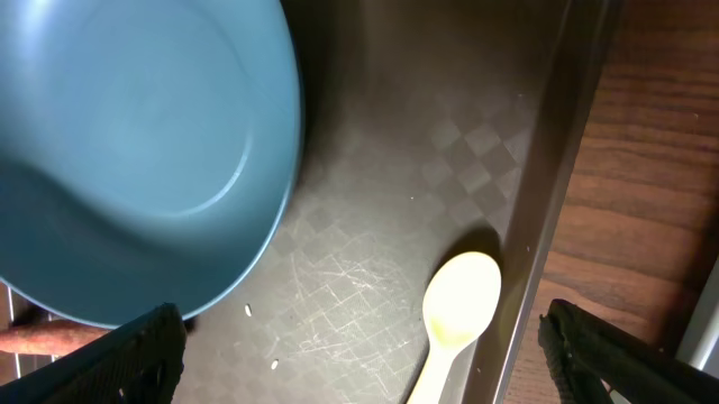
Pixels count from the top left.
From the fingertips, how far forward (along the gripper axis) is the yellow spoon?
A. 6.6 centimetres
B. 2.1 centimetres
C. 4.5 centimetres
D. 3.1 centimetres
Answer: A
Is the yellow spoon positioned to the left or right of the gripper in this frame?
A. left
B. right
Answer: B
